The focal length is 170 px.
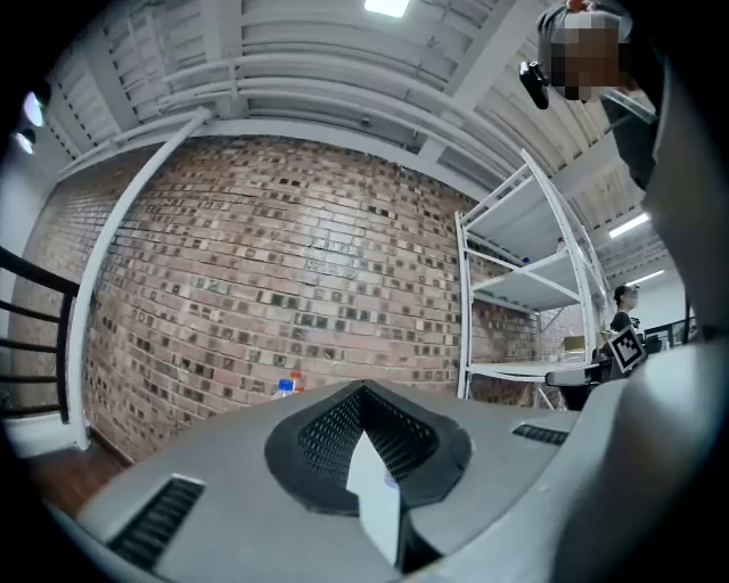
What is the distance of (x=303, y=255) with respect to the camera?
767 mm

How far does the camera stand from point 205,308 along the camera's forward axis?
59.2 cm

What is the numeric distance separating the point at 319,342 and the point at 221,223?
772 millimetres

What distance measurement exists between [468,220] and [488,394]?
3.707 ft

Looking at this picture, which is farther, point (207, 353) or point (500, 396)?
point (500, 396)

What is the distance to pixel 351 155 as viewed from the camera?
1037 mm

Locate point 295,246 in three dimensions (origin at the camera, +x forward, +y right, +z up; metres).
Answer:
(0.769, -0.320, 0.199)

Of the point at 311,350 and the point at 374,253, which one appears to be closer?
the point at 311,350

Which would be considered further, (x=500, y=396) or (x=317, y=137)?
(x=317, y=137)

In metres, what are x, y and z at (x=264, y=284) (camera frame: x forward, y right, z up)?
(0.690, -0.429, 0.020)

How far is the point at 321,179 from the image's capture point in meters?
0.916

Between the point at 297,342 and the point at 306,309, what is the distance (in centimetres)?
14.3

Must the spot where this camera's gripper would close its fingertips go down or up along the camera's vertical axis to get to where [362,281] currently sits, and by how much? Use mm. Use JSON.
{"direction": "up", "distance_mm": 85}

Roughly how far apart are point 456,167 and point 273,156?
71.05 inches

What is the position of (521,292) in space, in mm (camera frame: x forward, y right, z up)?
(795, 914, -20)

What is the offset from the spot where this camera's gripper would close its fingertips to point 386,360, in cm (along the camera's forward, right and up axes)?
(62.5, 9.6, -26.9)

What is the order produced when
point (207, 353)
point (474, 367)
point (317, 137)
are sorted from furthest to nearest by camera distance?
point (317, 137), point (474, 367), point (207, 353)

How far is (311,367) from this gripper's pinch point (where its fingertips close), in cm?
64.3

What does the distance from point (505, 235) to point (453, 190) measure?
0.558 m

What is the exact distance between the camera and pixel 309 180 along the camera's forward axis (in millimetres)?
892

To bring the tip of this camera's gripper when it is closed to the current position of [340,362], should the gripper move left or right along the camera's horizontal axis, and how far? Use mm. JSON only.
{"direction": "left", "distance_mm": 106}

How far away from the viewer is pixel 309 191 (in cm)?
86.9

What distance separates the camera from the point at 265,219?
76.7 centimetres

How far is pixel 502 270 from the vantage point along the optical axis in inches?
44.22

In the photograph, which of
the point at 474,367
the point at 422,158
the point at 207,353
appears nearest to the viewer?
the point at 207,353

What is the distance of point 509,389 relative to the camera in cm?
87.2

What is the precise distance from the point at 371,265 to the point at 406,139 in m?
1.558
